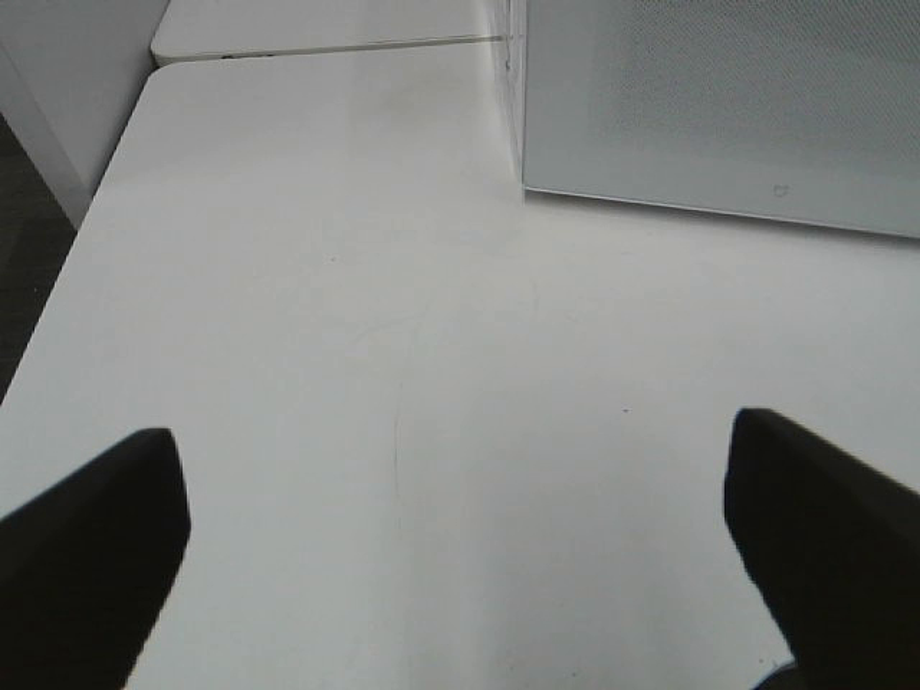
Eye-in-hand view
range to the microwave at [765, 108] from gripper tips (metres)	0.385
